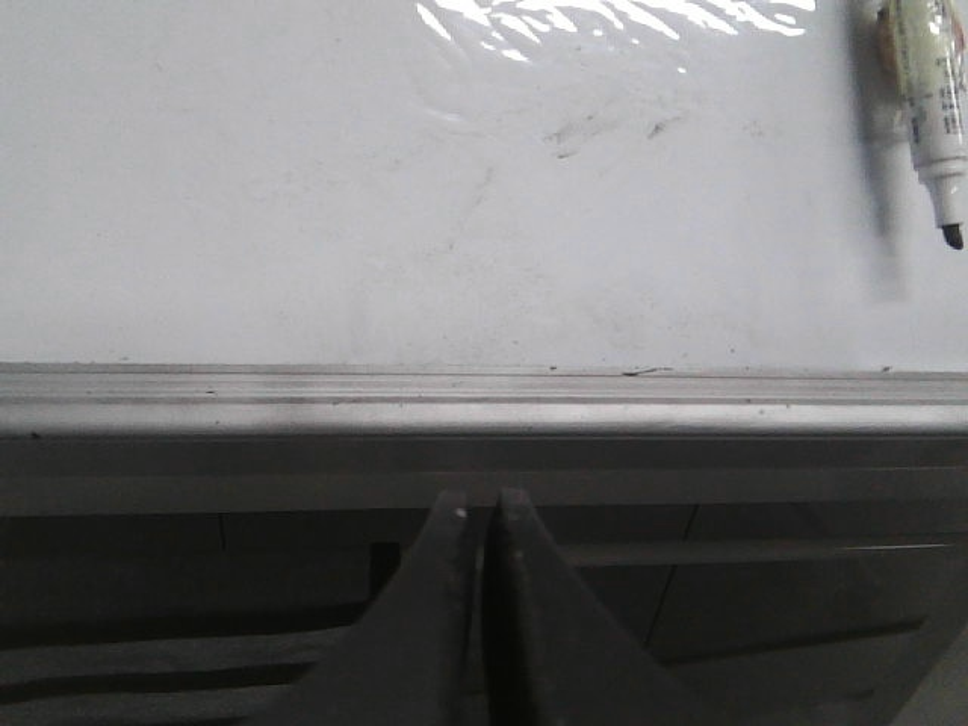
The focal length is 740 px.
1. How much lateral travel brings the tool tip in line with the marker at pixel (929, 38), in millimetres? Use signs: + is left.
-143
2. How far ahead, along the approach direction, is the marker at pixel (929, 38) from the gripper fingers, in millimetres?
156
